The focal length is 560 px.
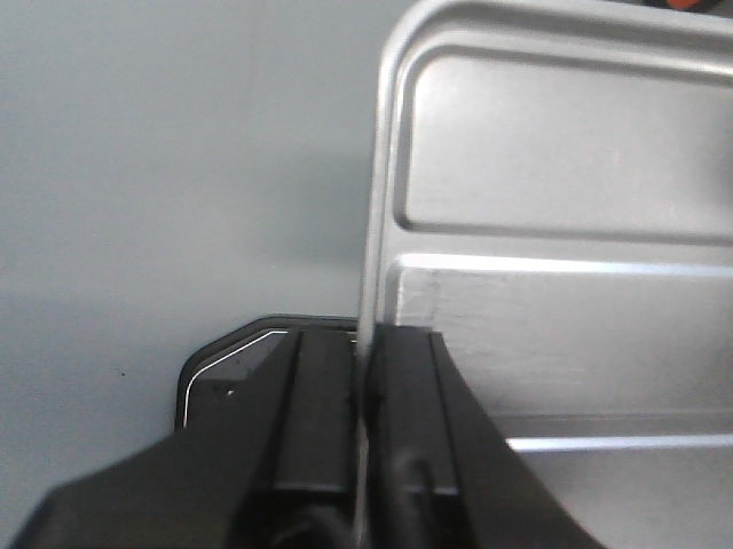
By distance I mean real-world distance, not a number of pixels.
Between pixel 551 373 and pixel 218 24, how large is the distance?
99.0 cm

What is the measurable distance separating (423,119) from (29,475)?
1.069 m

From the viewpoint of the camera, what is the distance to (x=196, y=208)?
905mm

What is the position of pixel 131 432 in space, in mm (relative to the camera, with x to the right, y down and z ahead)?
(-360, 297, 919)

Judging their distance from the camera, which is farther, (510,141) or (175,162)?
(175,162)

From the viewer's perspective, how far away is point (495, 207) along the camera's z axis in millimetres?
143

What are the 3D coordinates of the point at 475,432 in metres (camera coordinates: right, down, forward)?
(0.019, 0.028, 0.088)

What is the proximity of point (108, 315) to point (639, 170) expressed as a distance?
0.863 meters

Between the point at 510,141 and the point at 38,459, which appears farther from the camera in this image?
the point at 38,459

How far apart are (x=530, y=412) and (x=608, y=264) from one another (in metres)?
0.045

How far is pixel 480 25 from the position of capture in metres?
0.128

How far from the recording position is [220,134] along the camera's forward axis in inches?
37.27

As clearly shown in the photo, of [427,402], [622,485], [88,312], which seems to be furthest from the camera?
[88,312]

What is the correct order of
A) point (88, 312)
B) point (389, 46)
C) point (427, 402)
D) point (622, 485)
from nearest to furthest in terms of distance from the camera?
1. point (427, 402)
2. point (389, 46)
3. point (622, 485)
4. point (88, 312)

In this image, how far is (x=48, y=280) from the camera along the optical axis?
97.6cm

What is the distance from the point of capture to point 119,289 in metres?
0.880

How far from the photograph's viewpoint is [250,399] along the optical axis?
0.312 feet

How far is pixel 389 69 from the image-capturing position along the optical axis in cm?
12.5

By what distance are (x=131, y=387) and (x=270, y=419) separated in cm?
100.2

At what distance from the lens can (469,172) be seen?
0.140m

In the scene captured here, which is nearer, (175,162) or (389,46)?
(389,46)

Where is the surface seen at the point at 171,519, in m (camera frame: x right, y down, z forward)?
(-0.020, 0.030, 0.063)

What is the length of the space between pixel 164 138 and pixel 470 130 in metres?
0.943
